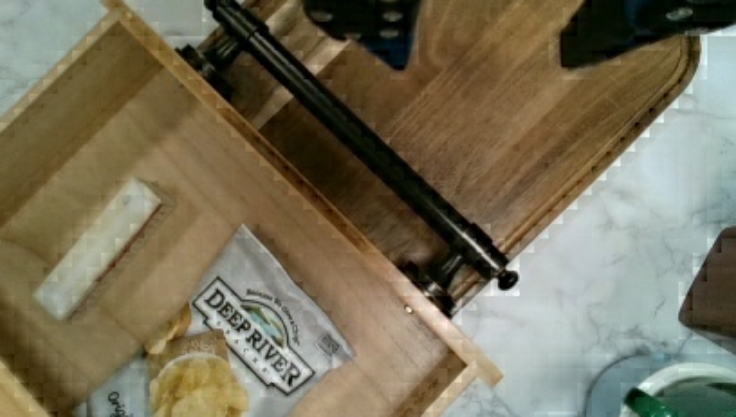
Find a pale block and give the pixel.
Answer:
(100,250)
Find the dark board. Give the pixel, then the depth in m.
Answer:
(536,138), 0.453 m
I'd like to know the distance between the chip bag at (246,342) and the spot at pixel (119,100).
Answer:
Approx. 0.223 m.
